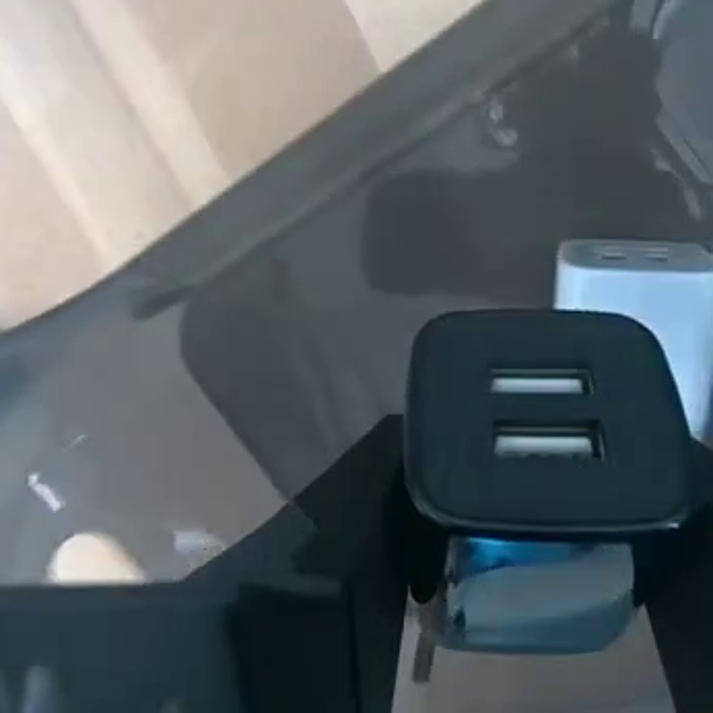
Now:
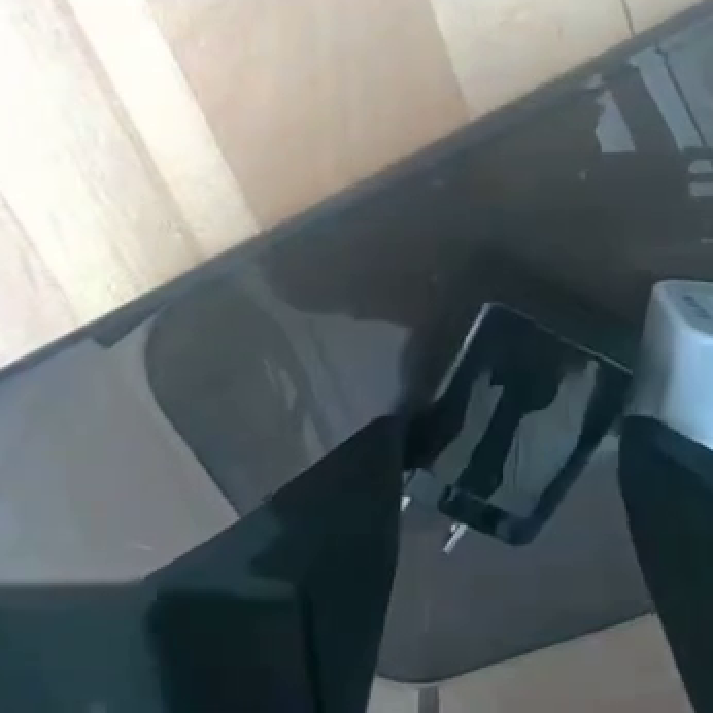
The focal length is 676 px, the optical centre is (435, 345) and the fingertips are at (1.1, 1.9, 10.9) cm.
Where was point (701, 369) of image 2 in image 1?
[585, 294]
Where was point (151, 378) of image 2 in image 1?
[185, 354]
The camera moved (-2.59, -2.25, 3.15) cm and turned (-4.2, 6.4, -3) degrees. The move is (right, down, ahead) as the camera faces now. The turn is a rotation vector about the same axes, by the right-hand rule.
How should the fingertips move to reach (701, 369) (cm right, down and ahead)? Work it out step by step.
Match in image 1: (585, 294)
Lens distortion: small
With the camera's turn undone = (585, 294) rotated by (4.2, -6.4, 3) degrees = (512, 251)
Parallax in x = 512 - 701 = -189 px
Pixels from centre = 512 - 435 = 77 px
Depth = (focal length · move right - pixels from centre · move ahead) / parallax = (676 · (-2.59) - 77 · 3.15) / (-189) = (-1750.84 - 242.55) / (-189) = -1993.39 / (-189) = 10.5 cm
Right of the camera = (x - centre x) · depth / focal length = (701 - 435) · 10.5 / 676 = 4.1 cm
Down from the camera = (y - centre y) · depth / focal length = (369 - 345) · 10.5 / 676 = 0.4 cm
Offset = (right, down, depth) - fingertips = (4.1, 0.4, 10.5) - (1.1, 1.9, 10.9) = (3.0, -1.5, -0.4) cm
Between the fingers? maybe
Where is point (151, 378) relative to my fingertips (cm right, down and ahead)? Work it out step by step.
Match in image 1: (185, 354)
Lens distortion: small
With the camera's turn undone = (185, 354) rotated by (4.2, -6.4, 3) degrees = (96, 288)
Parallax in y = 288 - 378 = -90 px
Pixels from centre = 288 - 345 = -57 px
Depth = (focal length · move down - pixels from centre · move ahead) / parallax = (676 · (-2.25) - (-57) · 3.15) / (-90) = (-1521 - (-179.55)) / (-90) = -1341.45 / (-90) = 14.9 cm
Right of the camera = (x - centre x) · depth / focal length = (151 - 435) · 14.9 / 676 = -6.3 cm
Down from the camera = (y - centre y) · depth / focal length = (378 - 345) · 14.9 / 676 = 0.7 cm
Offset = (right, down, depth) - fingertips = (-6.3, 0.7, 14.9) - (1.1, 1.9, 10.9) = (-7.4, -1.2, 4.0) cm
Between the fingers? no
